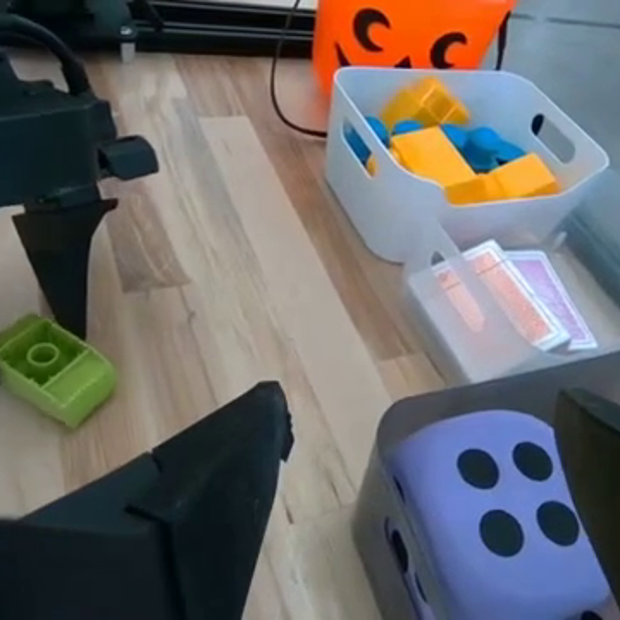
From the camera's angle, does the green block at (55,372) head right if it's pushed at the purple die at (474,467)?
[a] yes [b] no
a
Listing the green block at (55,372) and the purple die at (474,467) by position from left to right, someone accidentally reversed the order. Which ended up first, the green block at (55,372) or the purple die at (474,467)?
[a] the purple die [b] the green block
a
